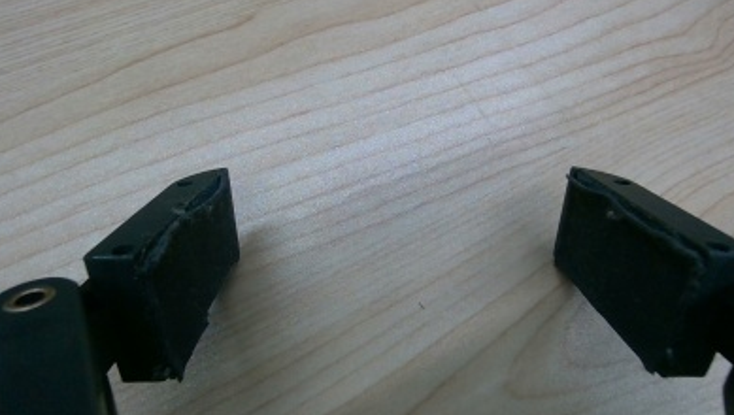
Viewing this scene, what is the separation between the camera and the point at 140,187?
109 millimetres

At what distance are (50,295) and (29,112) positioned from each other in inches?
3.47

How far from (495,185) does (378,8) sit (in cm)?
7.3

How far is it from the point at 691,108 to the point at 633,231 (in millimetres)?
82

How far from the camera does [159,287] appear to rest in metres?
0.06

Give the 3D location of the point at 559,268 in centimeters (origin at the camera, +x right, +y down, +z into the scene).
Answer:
(4.8, 1.5, 10.0)

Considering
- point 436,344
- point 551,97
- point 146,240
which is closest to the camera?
point 146,240

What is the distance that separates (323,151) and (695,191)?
0.10 meters

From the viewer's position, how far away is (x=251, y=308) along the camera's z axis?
97 millimetres

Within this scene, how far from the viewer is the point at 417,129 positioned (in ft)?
0.38

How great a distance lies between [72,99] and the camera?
121mm

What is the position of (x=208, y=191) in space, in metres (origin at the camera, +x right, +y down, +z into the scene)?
(-0.031, -0.003, 0.080)

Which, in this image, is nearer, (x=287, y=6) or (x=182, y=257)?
(x=182, y=257)

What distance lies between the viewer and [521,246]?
0.338 feet

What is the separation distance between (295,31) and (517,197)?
0.284 feet

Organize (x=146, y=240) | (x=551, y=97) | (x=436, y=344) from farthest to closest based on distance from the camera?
(x=551, y=97)
(x=436, y=344)
(x=146, y=240)

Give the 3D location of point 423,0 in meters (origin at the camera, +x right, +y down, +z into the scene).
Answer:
(0.019, -0.070, 0.138)

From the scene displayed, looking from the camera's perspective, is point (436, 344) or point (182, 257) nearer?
point (182, 257)

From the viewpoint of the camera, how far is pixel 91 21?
133mm

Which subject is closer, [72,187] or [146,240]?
[146,240]

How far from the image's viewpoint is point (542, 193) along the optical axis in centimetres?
10.9

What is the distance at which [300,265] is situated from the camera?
0.10 metres

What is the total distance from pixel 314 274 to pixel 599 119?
0.09 m
